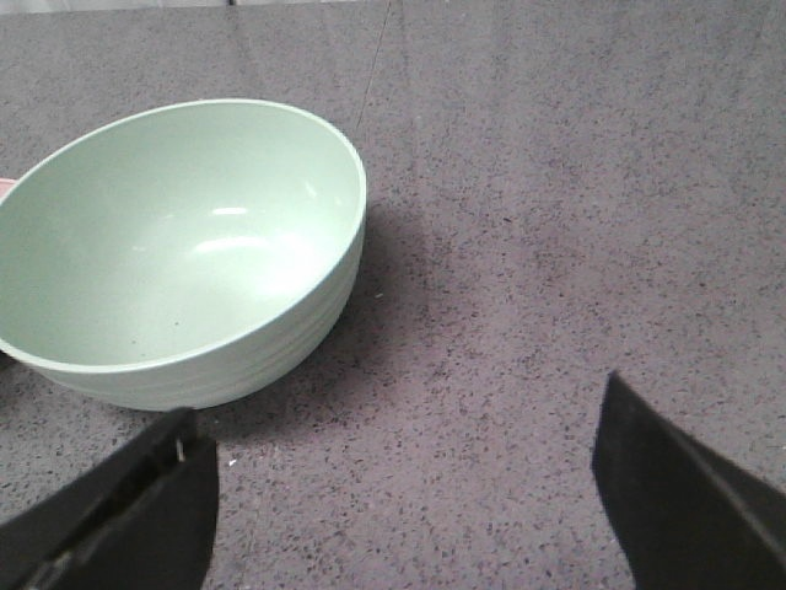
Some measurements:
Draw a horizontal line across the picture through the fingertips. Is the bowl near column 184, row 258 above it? yes
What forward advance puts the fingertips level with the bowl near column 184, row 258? ~0.274 meters
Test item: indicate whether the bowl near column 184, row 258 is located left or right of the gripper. left
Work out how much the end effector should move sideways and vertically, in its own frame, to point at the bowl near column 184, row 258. left: 0.137 meters and down: 0.054 meters
